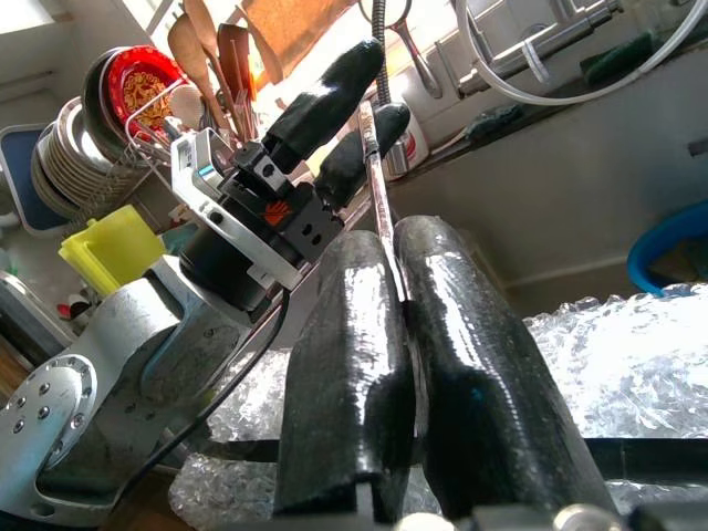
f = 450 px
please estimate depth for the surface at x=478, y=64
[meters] It's about 0.513 meters away.
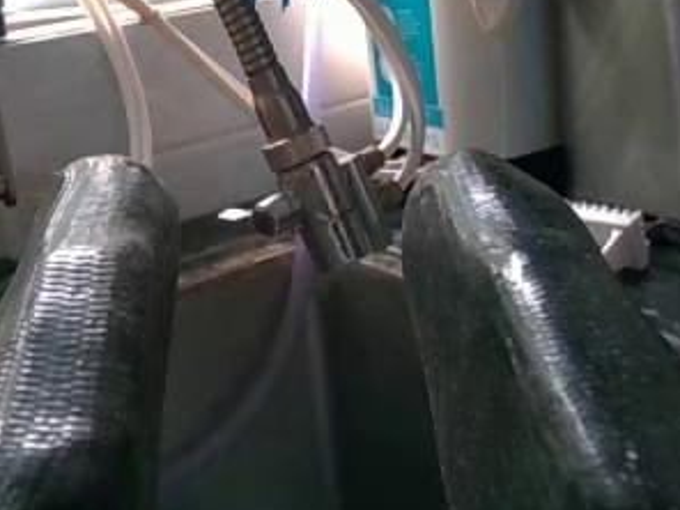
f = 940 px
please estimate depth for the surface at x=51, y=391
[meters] It's about 0.060 meters away.
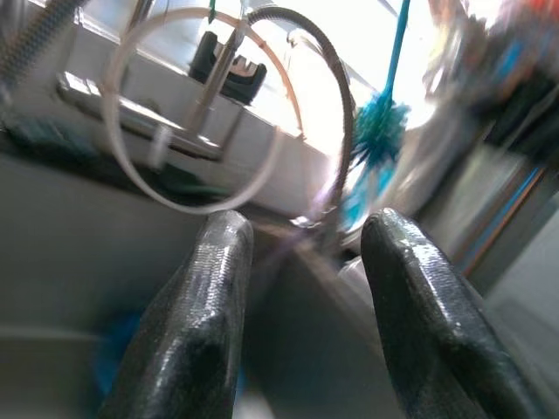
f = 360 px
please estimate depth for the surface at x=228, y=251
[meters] It's about 0.074 meters away.
